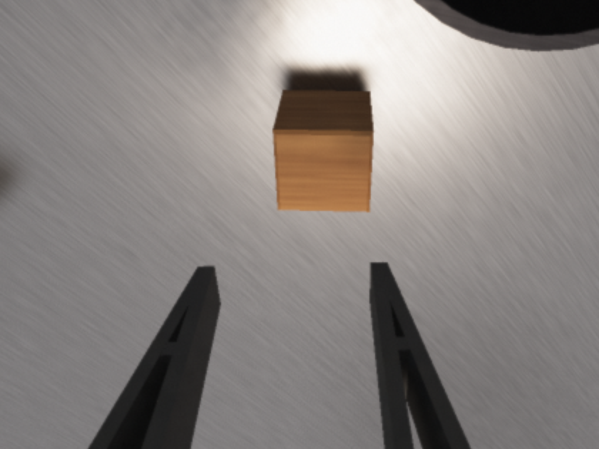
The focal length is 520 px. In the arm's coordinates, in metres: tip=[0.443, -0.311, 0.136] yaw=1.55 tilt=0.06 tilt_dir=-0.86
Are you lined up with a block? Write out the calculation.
Block: at (324, 150)
Going straight down, the gripper lands at: (306, 176)
Offset right in the image ≈ 0.006 m
Offset up in the image ≈ 0.010 m
Image right, in the arm's axes = (cos(yaw), sin(yaw)) = (cos(1.55), sin(1.55)) = (0.021, 1.000)
Image up, in the arm's axes = (-sin(yaw), cos(yaw)) = (-1.000, 0.021)
Move = offset right × image right + offset up × image up = 0.006 × (0.021, 1.000) + 0.010 × (-1.000, 0.021) = (-0.010, 0.006) m
New position = tip + move = (0.443, -0.311) + (-0.010, 0.006) = (0.433, -0.305) m
Distance to move = √((-0.010)² + 0.006²) = 0.012 m
Lined up (within 0.02 m)? 0.012 < 0.02, so yes
